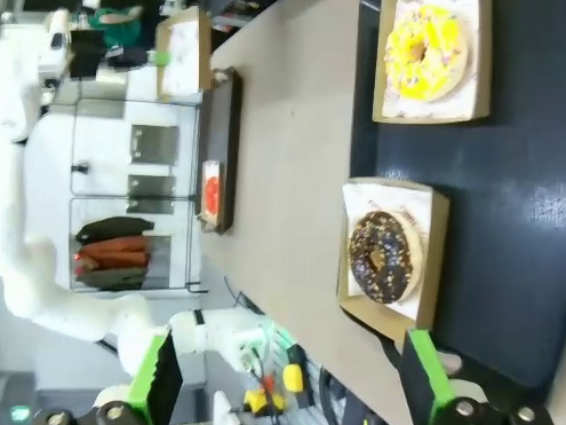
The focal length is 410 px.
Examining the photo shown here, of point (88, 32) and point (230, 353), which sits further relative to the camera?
point (230, 353)

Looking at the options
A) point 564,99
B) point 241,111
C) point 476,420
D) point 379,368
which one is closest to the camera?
point 476,420

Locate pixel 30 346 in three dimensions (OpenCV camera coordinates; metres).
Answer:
(-2.772, 1.447, 3.796)

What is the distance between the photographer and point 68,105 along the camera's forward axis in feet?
12.712

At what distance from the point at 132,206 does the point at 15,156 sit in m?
3.768

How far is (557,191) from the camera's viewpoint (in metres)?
0.257

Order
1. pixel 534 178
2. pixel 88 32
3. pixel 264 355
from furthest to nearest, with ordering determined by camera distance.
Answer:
pixel 264 355
pixel 88 32
pixel 534 178

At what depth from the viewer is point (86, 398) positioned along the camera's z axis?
392.9cm

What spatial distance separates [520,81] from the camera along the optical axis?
0.931 ft

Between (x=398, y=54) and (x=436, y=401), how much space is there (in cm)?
35.0

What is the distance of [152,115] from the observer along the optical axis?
4.289m

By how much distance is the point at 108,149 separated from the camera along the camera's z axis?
4.108 metres

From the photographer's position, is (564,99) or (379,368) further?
(379,368)

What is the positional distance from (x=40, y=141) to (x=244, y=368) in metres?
3.799

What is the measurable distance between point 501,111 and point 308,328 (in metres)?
0.420

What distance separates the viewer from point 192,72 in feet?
2.015

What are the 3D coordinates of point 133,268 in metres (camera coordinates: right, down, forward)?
(-1.556, 0.576, 4.096)

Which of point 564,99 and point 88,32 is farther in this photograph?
point 88,32

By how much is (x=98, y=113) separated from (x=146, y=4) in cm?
166.3

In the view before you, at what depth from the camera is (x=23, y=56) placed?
0.538m

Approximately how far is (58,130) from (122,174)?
85.6 cm

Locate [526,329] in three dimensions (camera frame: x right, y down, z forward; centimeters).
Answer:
(18.9, 8.9, 27.5)

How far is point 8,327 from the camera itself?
12.123 ft
